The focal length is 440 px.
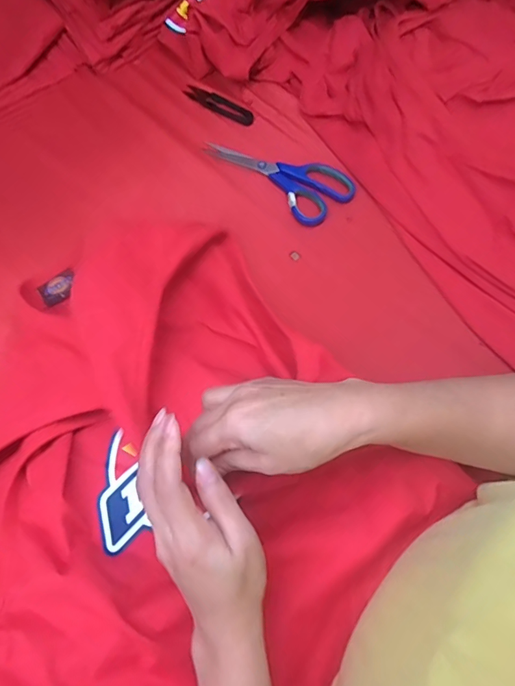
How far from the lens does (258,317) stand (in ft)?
1.410

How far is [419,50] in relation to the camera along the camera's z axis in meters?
0.500

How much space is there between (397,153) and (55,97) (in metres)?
0.417

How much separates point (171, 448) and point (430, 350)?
30.4 centimetres

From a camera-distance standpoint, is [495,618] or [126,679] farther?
[126,679]

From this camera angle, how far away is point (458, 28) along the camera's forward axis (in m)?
0.490

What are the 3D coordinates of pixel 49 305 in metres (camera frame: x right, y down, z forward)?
(-0.213, -0.039, 0.441)

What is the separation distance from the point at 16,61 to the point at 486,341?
62.6 centimetres

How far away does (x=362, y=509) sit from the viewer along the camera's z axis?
0.369m

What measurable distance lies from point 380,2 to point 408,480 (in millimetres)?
560

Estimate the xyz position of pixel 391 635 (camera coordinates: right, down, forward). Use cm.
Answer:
(8.7, 19.0, 28.9)

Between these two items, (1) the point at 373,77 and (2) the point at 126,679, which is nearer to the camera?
(2) the point at 126,679

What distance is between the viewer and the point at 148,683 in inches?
13.04

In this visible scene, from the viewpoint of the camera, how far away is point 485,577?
0.241m

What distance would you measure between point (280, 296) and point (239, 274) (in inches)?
1.86

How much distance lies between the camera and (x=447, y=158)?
48.5cm

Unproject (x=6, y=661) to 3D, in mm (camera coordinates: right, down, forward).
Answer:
(-188, 238, 325)

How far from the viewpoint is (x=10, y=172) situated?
1.632ft

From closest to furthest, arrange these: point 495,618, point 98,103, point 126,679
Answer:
1. point 495,618
2. point 126,679
3. point 98,103

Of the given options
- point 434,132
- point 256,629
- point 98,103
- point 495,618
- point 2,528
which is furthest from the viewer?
point 98,103

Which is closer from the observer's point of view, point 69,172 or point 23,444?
point 23,444

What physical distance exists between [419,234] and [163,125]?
13.21 inches

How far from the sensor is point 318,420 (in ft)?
0.947
